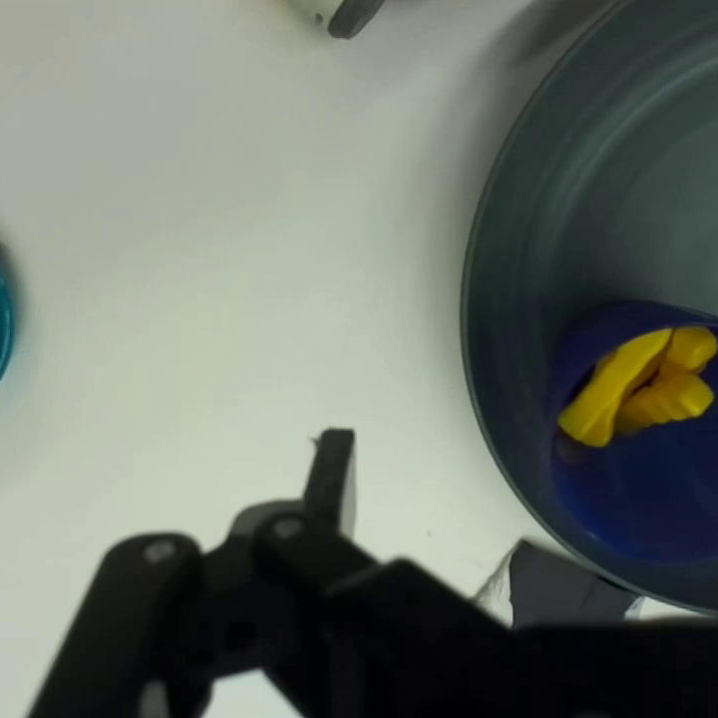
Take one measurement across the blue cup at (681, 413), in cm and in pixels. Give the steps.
True size ≈ 7.8 cm
Endpoints: (652, 561), (702, 313)
Apparent size = √((702 − 652)² + (561 − 313)²) = 253 px
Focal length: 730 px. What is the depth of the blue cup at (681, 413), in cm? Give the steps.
Distance = focal length × true size / apparent size = 730 × 7.8 / 253 = 22.5 cm
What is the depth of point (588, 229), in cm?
27.1
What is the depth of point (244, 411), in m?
0.302
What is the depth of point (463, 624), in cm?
8.7
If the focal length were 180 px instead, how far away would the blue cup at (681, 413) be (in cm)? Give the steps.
Distance = focal length × true size / apparent size = 180 × 7.8 / 253 = 5.5 cm
